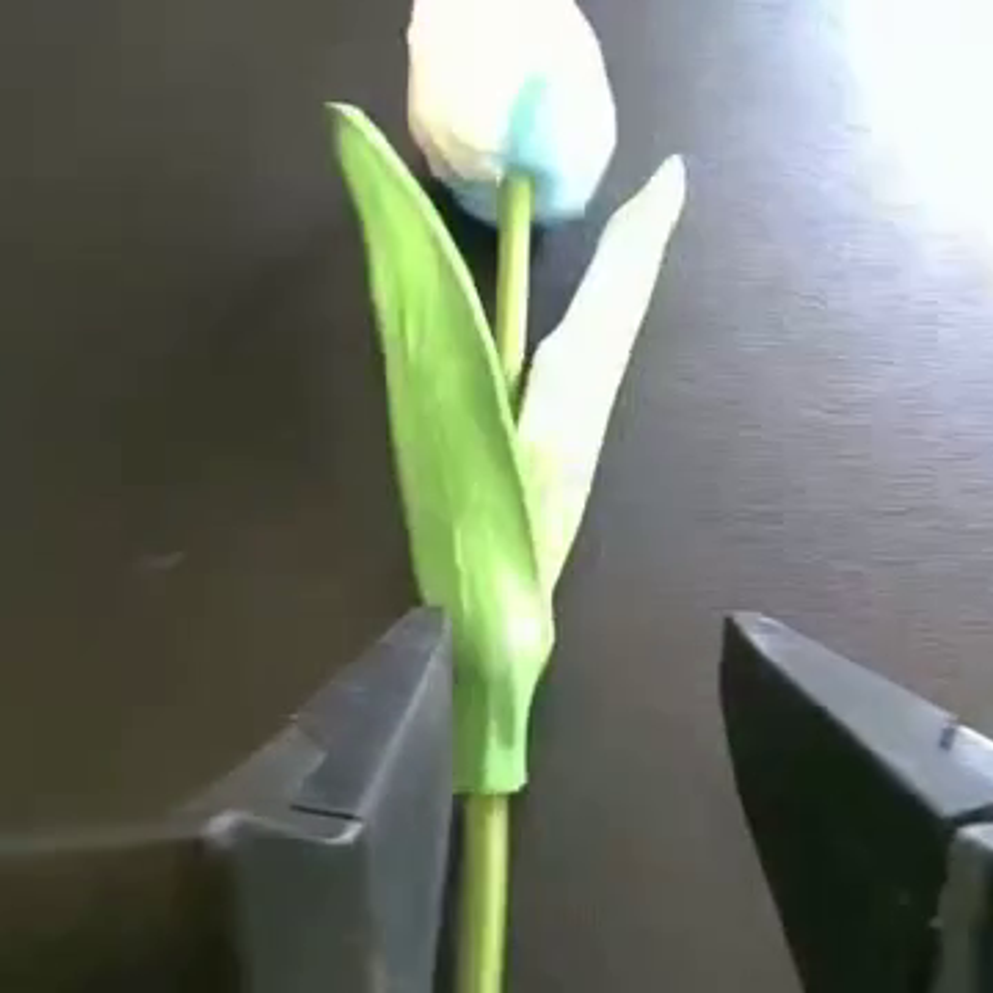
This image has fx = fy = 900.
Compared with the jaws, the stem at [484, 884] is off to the left.
